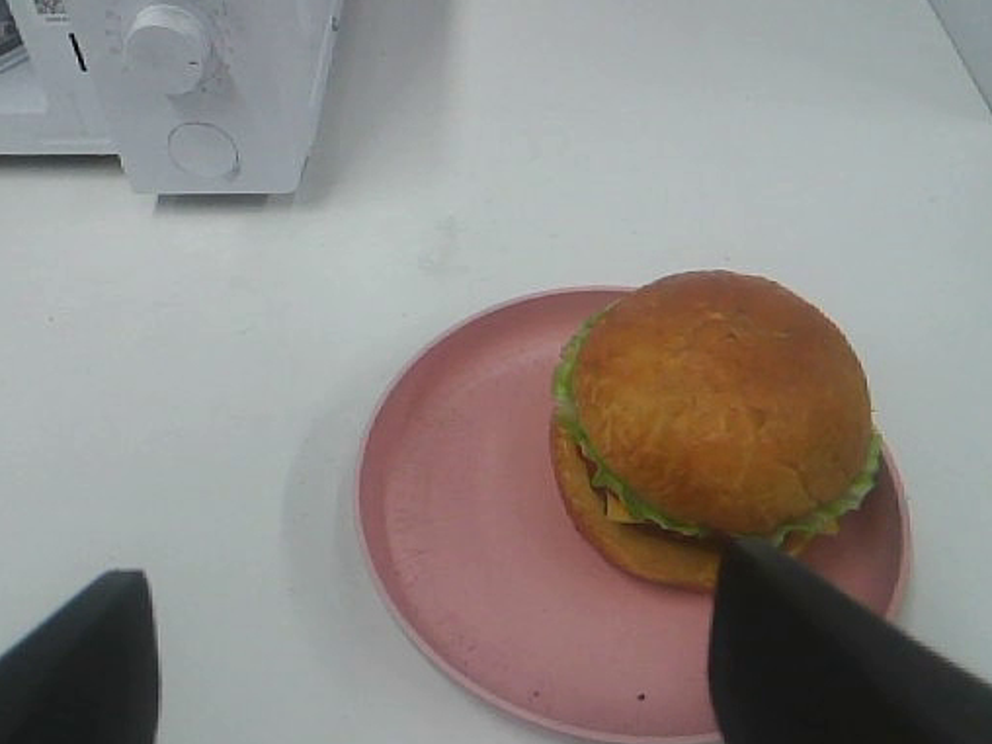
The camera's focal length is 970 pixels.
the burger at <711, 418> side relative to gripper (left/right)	Right.
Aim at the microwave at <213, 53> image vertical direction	Up.
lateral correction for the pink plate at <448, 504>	Right.
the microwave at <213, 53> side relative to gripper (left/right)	Left.
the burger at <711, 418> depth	32 centimeters.
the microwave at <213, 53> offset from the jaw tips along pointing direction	39 centimeters.
